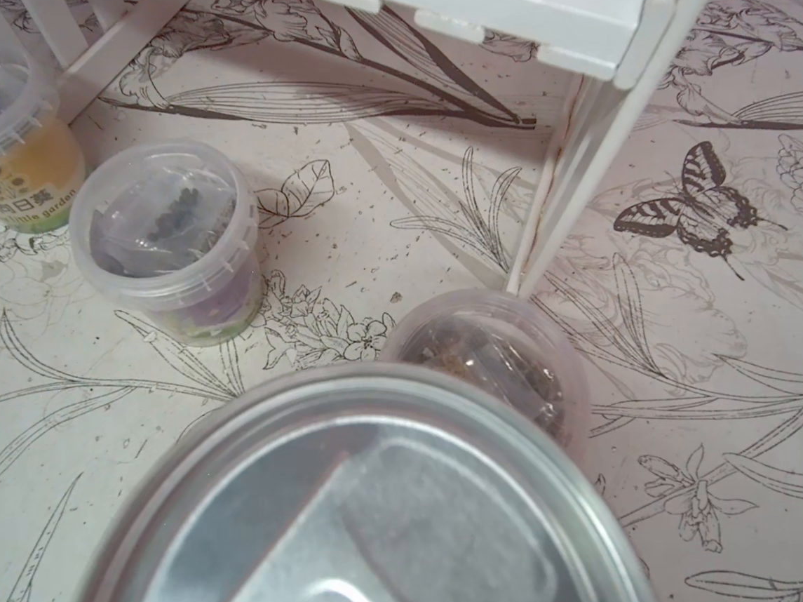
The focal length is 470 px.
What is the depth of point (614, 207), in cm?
26.4
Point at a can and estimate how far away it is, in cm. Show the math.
Position in the image: (365, 562)
Edges: (102, 547), (630, 547)
Apparent size = 630 - 102 = 528 px
True size ≈ 7.0 cm
Depth = focal length × true size / apparent size = 470 × 7.0 / 528 = 6.2 cm
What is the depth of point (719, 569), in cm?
18.6
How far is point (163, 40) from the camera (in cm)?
32.8
